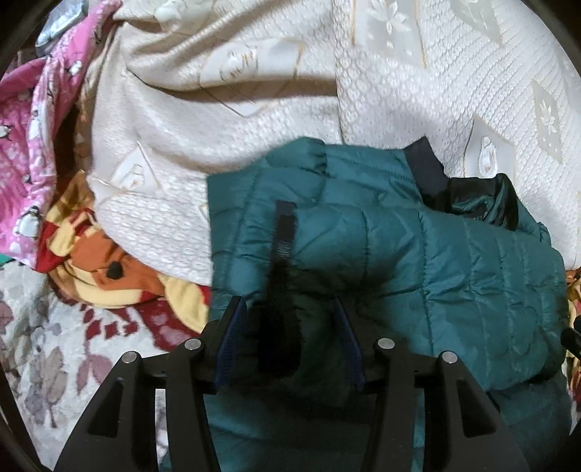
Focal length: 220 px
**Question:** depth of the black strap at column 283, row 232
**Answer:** 12.6 centimeters

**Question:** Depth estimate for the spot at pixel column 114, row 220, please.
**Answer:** 19.1 centimeters

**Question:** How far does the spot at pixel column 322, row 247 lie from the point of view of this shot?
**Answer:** 12.4 centimeters

